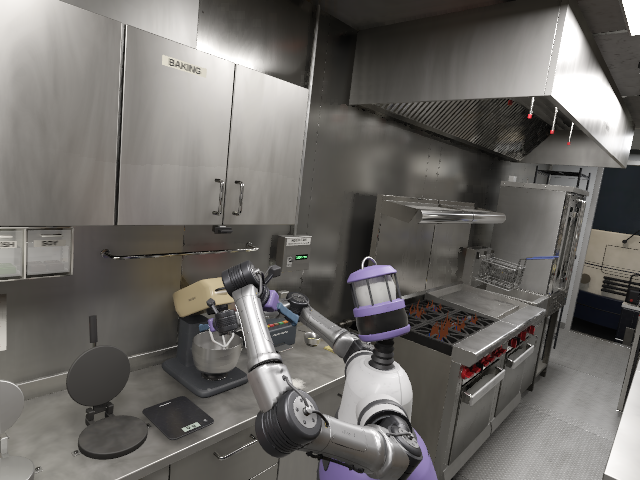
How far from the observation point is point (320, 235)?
2.52 metres

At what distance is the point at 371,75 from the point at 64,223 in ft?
6.03

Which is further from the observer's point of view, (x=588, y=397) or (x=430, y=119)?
(x=588, y=397)

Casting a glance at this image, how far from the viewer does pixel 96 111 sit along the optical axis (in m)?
1.17

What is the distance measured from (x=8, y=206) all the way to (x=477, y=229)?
423.9cm

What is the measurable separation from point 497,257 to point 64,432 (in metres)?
3.90

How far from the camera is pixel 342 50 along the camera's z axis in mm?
2372

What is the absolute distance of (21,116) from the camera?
3.427 ft

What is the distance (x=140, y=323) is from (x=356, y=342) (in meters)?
0.95

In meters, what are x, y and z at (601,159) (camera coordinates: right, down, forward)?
(2.956, -0.845, 4.286)

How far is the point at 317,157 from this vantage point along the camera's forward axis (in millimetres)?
2377

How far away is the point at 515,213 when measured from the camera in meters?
4.03

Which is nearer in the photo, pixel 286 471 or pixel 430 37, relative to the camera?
pixel 286 471

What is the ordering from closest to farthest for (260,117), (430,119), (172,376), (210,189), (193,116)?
(193,116) → (210,189) → (260,117) → (172,376) → (430,119)

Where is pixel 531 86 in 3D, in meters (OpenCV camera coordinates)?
(0.945, -0.686, 1.824)

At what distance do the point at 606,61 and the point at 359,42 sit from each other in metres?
1.51

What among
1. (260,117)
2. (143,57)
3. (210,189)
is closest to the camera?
(143,57)

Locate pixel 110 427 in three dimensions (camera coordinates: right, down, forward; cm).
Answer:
(-68.4, 61.2, 133.3)

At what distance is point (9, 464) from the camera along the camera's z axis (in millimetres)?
1120

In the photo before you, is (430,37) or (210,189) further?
(430,37)

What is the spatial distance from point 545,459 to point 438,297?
4.430 ft

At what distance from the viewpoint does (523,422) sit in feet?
11.18

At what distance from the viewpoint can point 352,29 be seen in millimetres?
2403
